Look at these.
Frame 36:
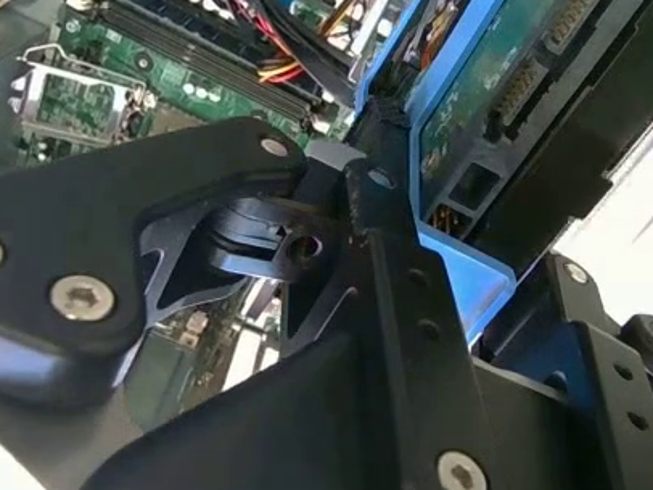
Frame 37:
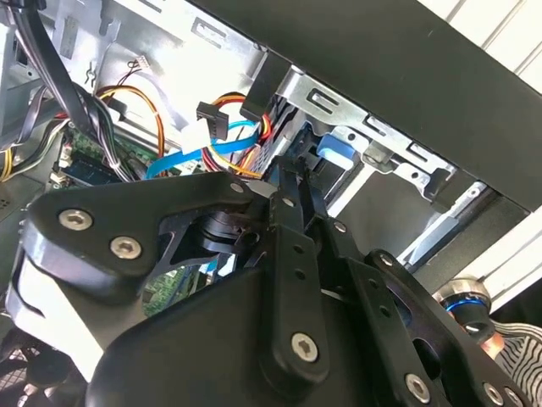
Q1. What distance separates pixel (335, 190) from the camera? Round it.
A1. 17 centimeters

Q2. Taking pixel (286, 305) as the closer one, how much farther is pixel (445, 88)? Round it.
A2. 5 centimeters

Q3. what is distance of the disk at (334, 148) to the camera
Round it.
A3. 14 centimeters

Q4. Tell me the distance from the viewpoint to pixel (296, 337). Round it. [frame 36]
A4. 11 centimeters

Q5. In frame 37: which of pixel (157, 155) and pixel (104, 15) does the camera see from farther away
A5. pixel (157, 155)

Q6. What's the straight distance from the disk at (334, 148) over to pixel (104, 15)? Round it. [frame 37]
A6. 18 centimeters

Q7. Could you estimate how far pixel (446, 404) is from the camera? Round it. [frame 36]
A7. 7 centimeters

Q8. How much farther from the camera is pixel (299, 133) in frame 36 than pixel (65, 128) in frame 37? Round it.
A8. 11 centimeters

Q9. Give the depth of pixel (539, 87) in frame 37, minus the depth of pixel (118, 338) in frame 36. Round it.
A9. 22 centimeters

